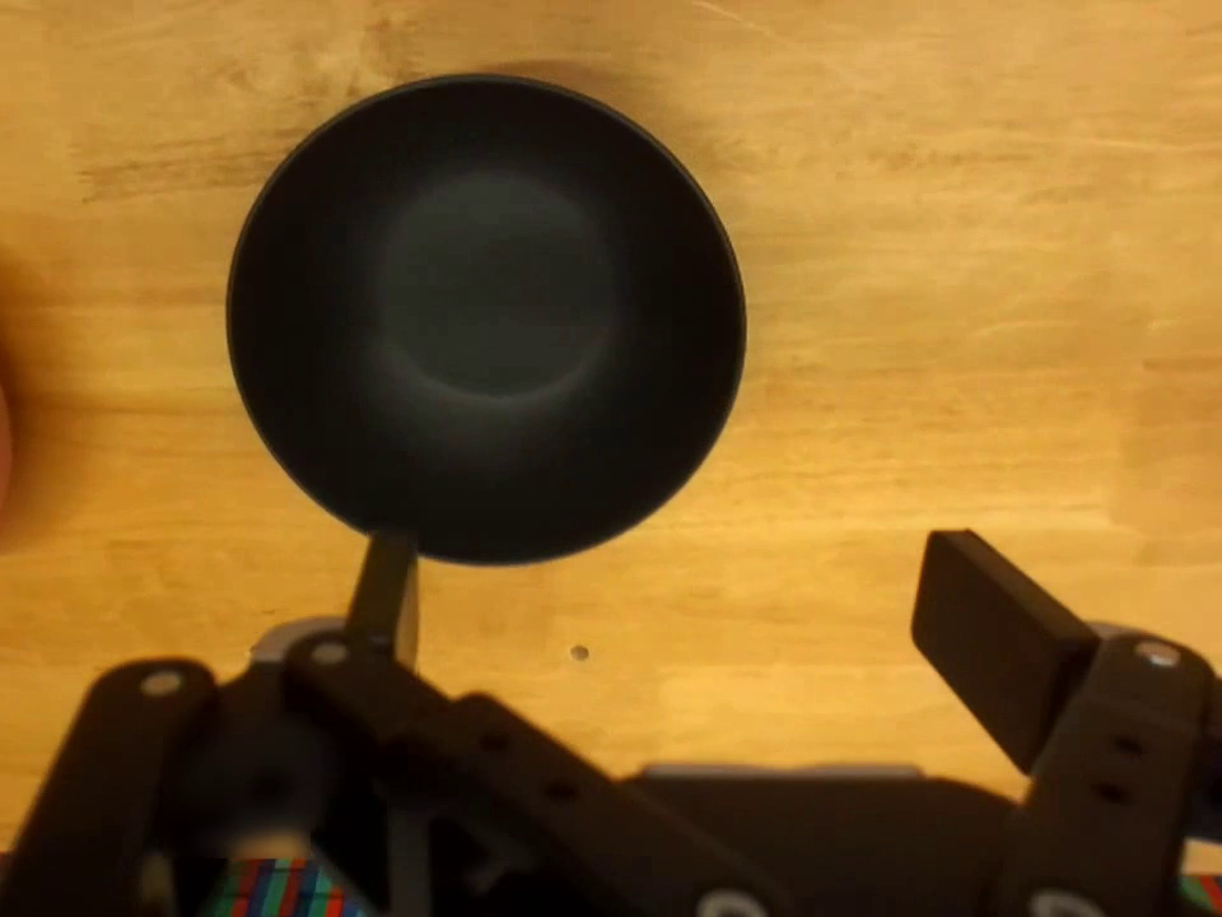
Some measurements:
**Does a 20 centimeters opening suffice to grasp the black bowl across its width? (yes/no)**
yes

